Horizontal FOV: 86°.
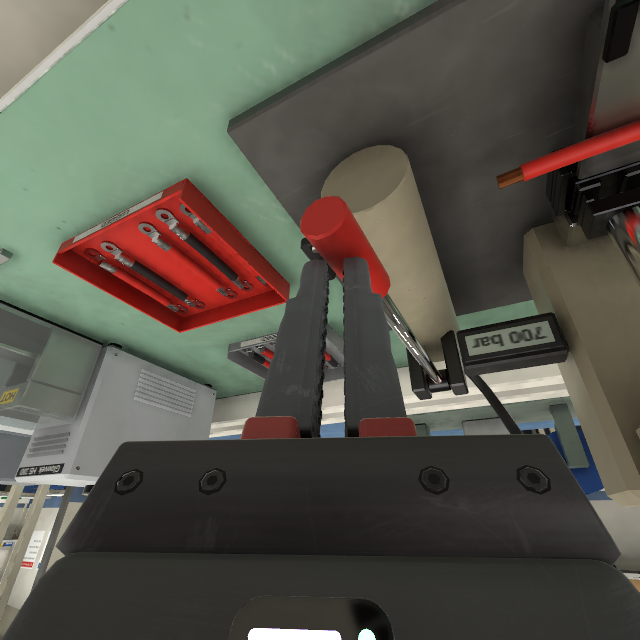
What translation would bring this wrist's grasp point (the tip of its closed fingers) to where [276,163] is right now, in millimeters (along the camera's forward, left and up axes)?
(125, 45, 112)

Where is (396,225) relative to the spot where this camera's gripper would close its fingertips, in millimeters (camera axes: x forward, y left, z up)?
(91, -50, 49)

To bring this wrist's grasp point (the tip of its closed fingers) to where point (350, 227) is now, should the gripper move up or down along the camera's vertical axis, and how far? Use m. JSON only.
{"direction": "up", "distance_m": 0.019}

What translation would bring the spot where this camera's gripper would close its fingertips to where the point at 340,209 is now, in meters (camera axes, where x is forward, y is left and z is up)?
(-0.019, -0.001, 0.026)

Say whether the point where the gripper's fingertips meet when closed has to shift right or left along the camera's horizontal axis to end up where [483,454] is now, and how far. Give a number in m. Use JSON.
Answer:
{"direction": "right", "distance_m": 0.020}

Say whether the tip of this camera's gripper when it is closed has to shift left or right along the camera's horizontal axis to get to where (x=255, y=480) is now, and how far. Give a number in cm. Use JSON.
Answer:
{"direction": "left", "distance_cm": 1.9}

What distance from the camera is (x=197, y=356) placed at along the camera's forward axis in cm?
68.0

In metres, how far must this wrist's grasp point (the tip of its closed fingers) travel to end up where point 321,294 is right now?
0.037

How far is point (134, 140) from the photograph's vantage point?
0.955 ft

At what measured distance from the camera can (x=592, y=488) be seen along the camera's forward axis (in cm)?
80.8

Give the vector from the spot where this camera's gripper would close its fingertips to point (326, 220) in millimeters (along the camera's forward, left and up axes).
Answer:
(-17, 5, 21)

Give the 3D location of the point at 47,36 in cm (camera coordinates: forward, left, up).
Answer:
(93.1, 74.9, 77.9)

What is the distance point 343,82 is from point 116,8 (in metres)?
0.152

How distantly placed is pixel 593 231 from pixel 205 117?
0.319 metres

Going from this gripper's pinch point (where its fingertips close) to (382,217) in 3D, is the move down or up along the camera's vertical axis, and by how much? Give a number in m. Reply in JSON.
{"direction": "up", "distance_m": 0.052}

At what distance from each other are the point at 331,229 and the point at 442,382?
1.011 ft

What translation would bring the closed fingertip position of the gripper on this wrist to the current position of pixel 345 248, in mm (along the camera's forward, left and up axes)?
(-10, -4, 11)

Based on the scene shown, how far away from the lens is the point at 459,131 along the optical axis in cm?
26.7

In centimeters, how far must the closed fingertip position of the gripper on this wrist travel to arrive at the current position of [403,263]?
14.4

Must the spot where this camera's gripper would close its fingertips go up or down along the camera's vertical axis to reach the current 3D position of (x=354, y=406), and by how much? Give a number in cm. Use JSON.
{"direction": "down", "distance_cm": 4.4}
